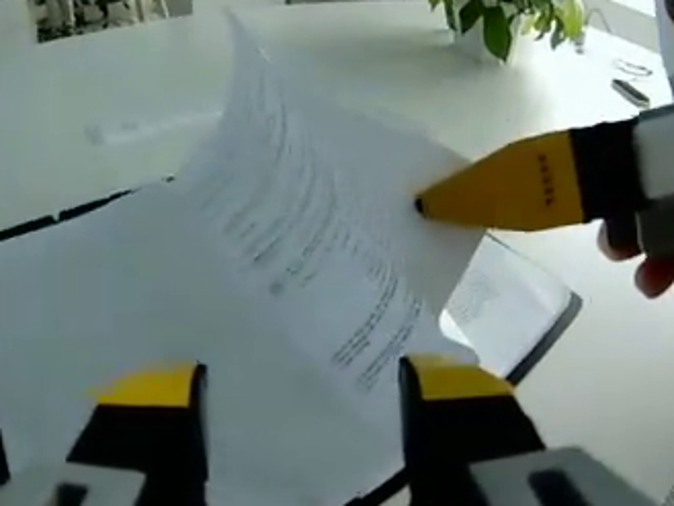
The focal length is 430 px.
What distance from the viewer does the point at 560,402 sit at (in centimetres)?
23.6

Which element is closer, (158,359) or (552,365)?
(158,359)

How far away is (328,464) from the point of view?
0.199 meters

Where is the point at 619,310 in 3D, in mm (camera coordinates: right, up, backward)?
(225, -57, -292)

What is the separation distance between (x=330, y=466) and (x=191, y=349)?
10.4 cm

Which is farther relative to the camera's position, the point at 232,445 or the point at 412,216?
the point at 232,445

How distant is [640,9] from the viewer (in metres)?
1.540

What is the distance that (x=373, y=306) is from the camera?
0.276 metres

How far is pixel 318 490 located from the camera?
188 millimetres

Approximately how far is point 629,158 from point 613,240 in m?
0.049

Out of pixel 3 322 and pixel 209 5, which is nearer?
pixel 3 322

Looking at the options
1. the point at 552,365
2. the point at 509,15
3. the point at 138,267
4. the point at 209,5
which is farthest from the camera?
the point at 209,5

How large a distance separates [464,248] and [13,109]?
63.9cm

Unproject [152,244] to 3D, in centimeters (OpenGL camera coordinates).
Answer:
(-13.6, 0.2, -30.0)

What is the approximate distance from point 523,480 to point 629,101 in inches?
36.20

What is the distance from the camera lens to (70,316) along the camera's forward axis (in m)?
0.246

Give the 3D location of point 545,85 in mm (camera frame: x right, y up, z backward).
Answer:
(398, 292, -695)

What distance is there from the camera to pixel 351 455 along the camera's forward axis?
0.665 feet

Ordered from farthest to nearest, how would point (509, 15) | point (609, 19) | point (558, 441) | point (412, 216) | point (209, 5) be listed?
1. point (209, 5)
2. point (609, 19)
3. point (509, 15)
4. point (558, 441)
5. point (412, 216)

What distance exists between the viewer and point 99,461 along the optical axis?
6.6 cm

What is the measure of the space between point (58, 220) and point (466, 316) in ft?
1.087

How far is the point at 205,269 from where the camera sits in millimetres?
285

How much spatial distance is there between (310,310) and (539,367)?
0.509 feet
